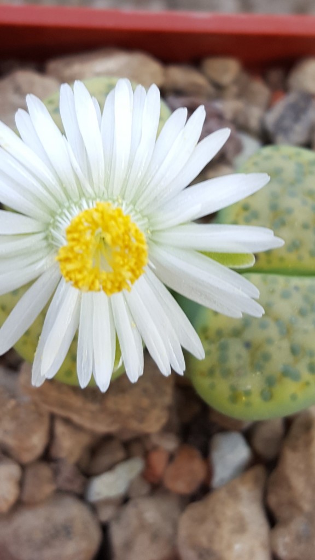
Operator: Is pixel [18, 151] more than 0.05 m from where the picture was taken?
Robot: yes
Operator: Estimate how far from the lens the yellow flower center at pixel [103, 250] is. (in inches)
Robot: Roughly 3.5 in.
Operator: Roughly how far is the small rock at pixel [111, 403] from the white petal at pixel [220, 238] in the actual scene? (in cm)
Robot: That's roughly 4.0 cm.
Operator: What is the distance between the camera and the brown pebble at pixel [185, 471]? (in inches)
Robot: The brown pebble at pixel [185, 471] sits about 5.1 in away.
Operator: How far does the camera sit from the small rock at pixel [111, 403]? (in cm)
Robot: The small rock at pixel [111, 403] sits about 12.1 cm away.
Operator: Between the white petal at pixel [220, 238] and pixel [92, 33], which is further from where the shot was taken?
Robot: I'd go with pixel [92, 33].
